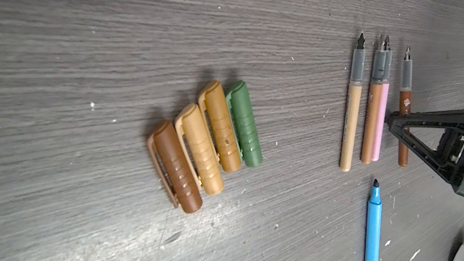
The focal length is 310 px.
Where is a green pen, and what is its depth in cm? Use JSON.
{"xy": [238, 94], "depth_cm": 19.8}
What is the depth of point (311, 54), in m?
0.248
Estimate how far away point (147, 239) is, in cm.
19.1
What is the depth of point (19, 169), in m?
0.142
